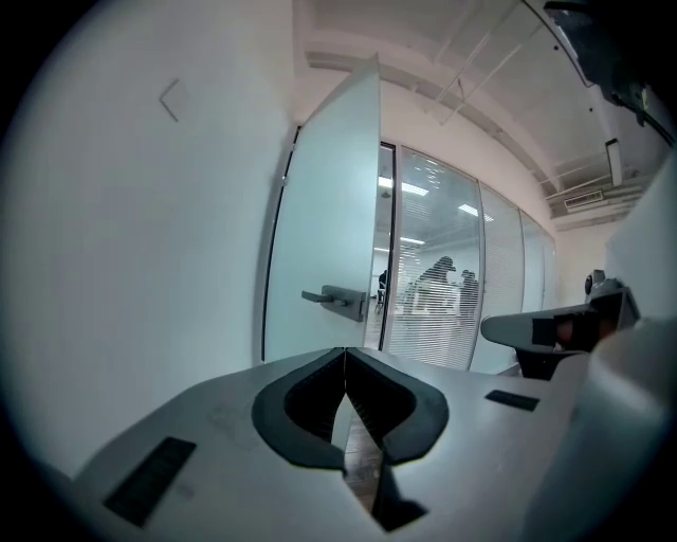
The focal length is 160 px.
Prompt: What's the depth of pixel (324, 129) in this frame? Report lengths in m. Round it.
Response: 0.7

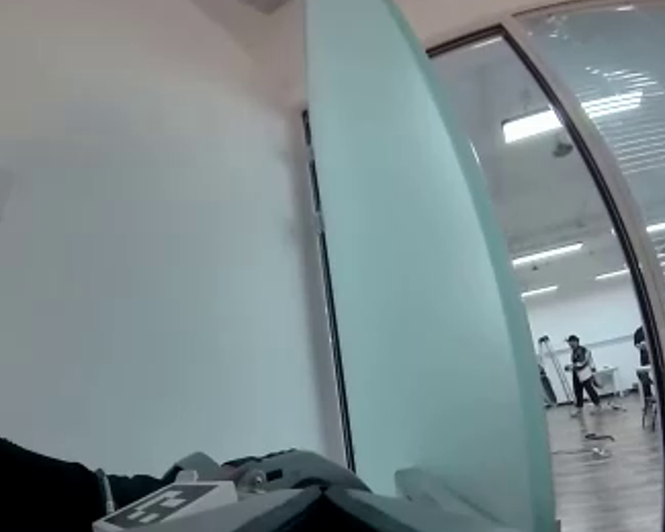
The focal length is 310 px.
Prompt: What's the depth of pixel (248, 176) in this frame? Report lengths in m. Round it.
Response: 1.0

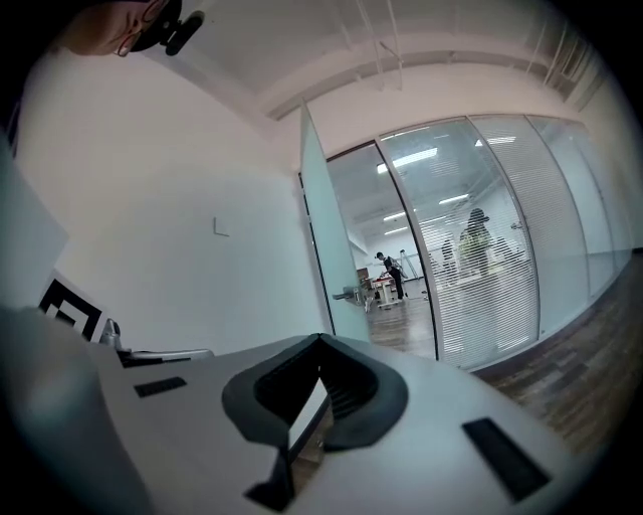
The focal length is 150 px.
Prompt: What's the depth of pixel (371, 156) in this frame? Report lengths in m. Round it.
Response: 1.3

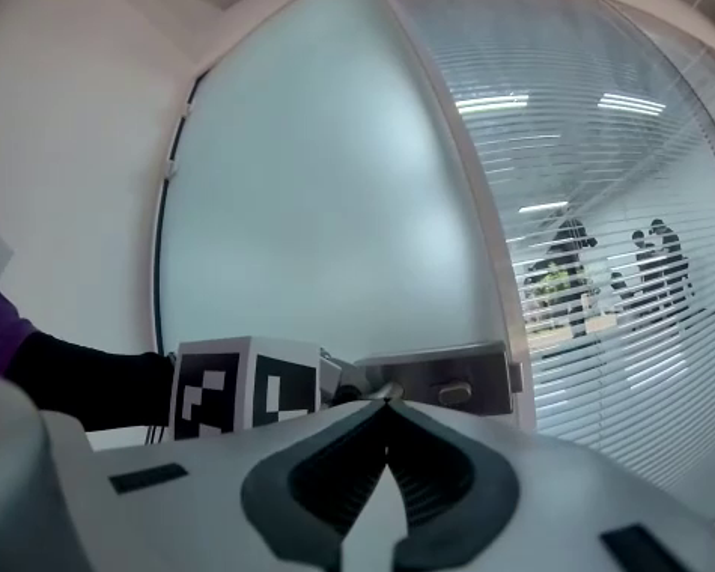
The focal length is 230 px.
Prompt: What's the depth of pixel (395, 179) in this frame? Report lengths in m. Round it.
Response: 0.4

